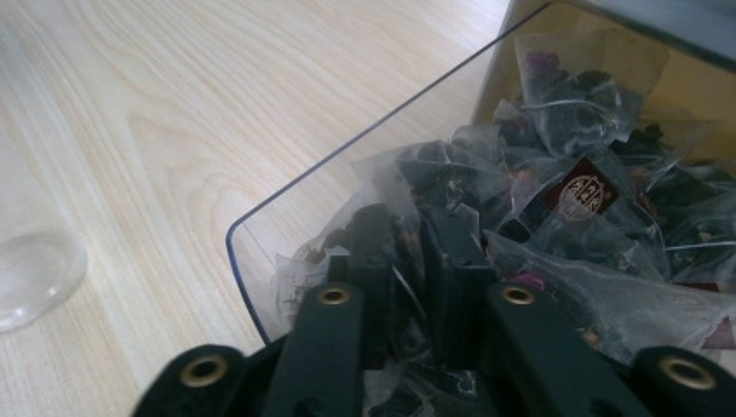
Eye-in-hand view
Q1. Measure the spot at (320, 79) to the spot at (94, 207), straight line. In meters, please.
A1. 0.154 m

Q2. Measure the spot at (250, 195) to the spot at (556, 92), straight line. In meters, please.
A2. 0.144 m

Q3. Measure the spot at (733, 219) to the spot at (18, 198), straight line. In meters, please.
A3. 0.297 m

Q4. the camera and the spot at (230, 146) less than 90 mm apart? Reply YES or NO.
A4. NO

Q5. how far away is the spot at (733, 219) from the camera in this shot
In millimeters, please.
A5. 121 mm

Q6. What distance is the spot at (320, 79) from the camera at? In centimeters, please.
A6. 25.9 cm

